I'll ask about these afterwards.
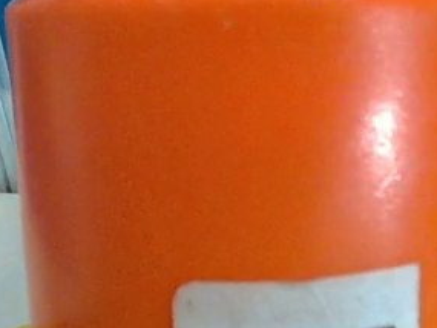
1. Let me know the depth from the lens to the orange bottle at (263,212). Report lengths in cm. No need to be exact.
roughly 5 centimetres
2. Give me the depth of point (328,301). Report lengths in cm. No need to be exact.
roughly 5 centimetres
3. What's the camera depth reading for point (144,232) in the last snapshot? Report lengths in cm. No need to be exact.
roughly 5 centimetres
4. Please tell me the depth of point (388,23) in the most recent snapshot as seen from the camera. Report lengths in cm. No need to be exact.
roughly 5 centimetres
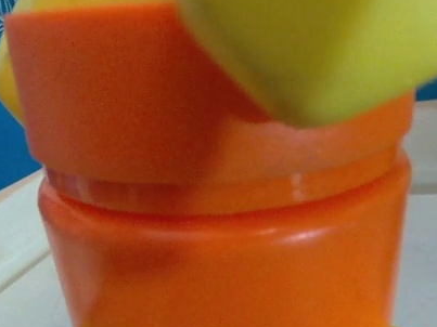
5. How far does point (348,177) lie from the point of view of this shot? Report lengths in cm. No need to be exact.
roughly 5 centimetres
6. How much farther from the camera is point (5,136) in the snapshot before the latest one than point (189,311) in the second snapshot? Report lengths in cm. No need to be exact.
79 centimetres
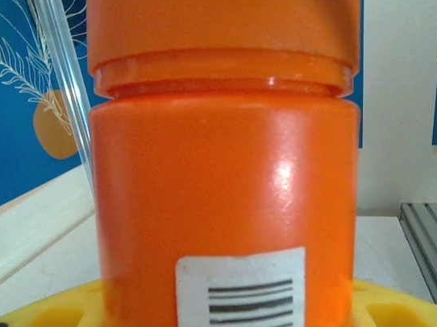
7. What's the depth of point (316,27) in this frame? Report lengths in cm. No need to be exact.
roughly 5 centimetres
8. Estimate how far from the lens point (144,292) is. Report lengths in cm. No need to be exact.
roughly 6 centimetres
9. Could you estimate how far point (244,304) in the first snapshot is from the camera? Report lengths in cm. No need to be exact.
roughly 5 centimetres
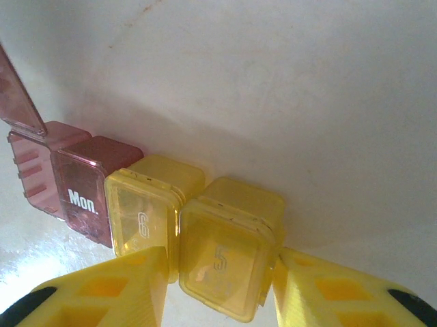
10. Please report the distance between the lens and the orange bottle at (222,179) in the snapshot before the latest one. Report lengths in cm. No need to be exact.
roughly 5 centimetres
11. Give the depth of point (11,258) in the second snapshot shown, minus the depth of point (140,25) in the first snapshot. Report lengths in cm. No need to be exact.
61 centimetres
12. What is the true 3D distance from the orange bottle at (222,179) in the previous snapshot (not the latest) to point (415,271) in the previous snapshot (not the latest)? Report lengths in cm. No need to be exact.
roughly 52 centimetres
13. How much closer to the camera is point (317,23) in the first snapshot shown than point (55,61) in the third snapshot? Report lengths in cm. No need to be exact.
70 centimetres
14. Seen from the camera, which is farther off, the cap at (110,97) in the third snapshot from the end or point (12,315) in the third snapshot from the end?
point (12,315) in the third snapshot from the end
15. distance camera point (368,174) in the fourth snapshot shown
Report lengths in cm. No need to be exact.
roughly 8 centimetres
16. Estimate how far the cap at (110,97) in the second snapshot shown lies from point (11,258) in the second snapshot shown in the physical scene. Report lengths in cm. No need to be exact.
roughly 70 centimetres
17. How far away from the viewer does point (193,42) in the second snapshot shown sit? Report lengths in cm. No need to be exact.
roughly 4 centimetres
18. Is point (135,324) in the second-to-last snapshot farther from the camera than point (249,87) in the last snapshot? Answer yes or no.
no
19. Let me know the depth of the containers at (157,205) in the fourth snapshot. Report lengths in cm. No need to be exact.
roughly 8 centimetres
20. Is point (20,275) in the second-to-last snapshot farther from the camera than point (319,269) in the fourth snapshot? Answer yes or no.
yes
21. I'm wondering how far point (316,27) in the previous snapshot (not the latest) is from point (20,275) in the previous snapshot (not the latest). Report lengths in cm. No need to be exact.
roughly 71 centimetres
